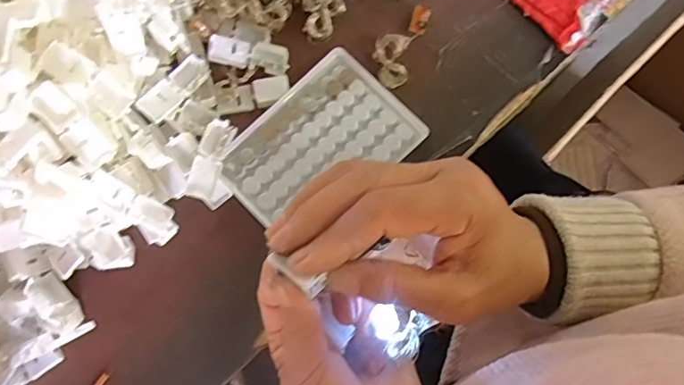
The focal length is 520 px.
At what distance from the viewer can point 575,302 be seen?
26.7 centimetres

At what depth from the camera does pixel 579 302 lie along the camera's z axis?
10.53 inches

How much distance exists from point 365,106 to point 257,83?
0.264 feet

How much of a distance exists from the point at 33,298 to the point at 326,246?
0.748 feet

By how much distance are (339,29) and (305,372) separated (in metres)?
0.258

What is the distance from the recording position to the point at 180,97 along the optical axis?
1.202 ft

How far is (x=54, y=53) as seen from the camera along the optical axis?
0.315 metres

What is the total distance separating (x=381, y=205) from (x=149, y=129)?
21.7 cm

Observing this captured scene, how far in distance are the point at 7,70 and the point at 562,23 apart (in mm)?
369

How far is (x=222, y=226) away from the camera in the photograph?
0.364 m

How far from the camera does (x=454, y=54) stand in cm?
39.5

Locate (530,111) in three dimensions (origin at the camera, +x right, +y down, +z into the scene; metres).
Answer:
(0.317, -0.136, 0.885)

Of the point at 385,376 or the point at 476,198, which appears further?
the point at 385,376

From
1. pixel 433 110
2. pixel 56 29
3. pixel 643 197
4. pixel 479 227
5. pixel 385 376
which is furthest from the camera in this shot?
pixel 433 110

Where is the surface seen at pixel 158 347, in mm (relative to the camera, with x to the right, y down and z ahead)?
(-124, 104, 346)

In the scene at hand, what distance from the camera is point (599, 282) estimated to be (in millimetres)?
265

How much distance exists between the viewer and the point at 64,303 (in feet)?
1.105

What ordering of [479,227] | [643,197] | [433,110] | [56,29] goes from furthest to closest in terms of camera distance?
[433,110] → [56,29] → [643,197] → [479,227]

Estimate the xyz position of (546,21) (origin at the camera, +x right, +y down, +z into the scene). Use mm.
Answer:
(152, -126, 393)

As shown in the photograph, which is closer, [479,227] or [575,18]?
[479,227]

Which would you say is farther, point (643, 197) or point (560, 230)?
point (643, 197)

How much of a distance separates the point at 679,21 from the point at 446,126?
42.7cm

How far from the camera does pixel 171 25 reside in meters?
0.355
